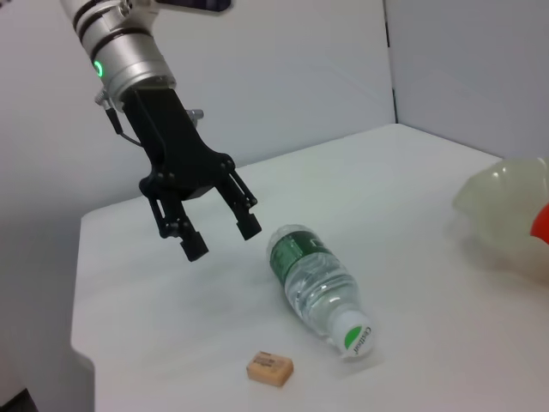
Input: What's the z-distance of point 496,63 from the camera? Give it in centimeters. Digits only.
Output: 69.4
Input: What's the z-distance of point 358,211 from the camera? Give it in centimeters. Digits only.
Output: 67.7
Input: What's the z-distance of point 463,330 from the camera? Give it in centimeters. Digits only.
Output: 43.2
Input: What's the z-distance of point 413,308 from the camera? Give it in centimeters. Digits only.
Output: 47.2
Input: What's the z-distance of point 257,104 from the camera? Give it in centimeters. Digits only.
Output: 91.5
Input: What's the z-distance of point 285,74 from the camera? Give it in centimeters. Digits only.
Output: 90.9
